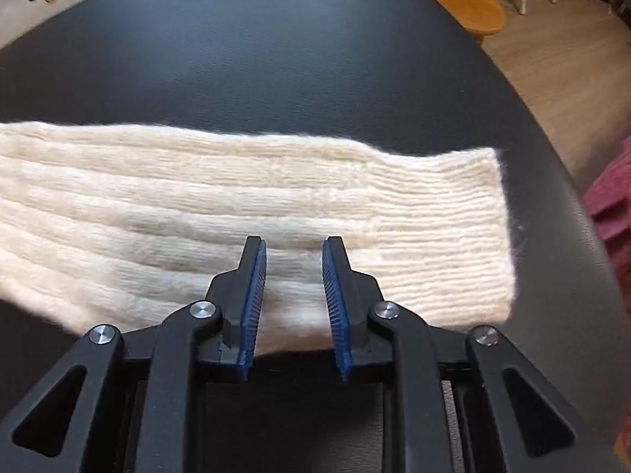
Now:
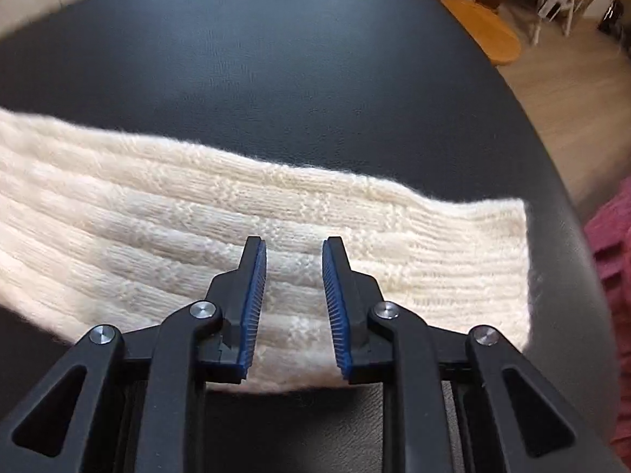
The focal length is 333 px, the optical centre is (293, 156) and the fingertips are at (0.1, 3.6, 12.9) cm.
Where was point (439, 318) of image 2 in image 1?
[411, 274]
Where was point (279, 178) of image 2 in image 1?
[239, 147]
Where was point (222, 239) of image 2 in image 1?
[189, 210]
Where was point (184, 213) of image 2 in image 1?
[155, 190]
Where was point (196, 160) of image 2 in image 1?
[165, 140]
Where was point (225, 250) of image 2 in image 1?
[192, 220]
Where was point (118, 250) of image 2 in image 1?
[98, 231]
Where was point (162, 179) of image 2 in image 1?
[134, 162]
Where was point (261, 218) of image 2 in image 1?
[224, 187]
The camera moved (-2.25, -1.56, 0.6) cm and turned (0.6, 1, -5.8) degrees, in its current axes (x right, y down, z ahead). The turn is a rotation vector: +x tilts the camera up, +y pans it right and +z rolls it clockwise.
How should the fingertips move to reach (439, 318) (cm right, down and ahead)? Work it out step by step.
Same point in image 1: (411, 274)
Lens distortion: too large to triangulate
Estimated depth ≈ 12.4 cm
Right of the camera ≈ 6.4 cm
Down from the camera ≈ 7.2 cm
From the fingertips = (right, down, depth) − fingertips = (6.4, 7.2, 12.4) − (0.1, 3.6, 12.9) = (6.3, 3.6, -0.5) cm
Is that point where the fingertips would close? no
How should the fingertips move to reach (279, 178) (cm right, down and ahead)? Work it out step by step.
Same point in image 1: (239, 147)
Lens distortion: small
With the camera's turn undone = (239, 147) rotated by (-0.6, -1, 5.8) degrees = (234, 145)
Parallax in x = 234 − 279 = -45 px
Pixels from centre = 234 − 293 = -59 px
Depth = (focal length × move right − pixels from centre × move ahead) / parallax = (333 × (-2.25) − (-59) × 0.6) / (-45) = (-749.25 − (-35.4)) / (-45) = -713.85 / (-45) = 15.9 cm
Right of the camera = (x − centre x) × depth / focal length = (279 − 293) × 15.9 / 333 = -0.7 cm
Down from the camera = (y − centre y) × depth / focal length = (178 − 156) × 15.9 / 333 = 1.1 cm
From the fingertips = (right, down, depth) − fingertips = (-0.7, 1.1, 15.9) − (0.1, 3.6, 12.9) = (-0.8, -2.5, 3.0) cm
Is that point where the fingertips would close? no
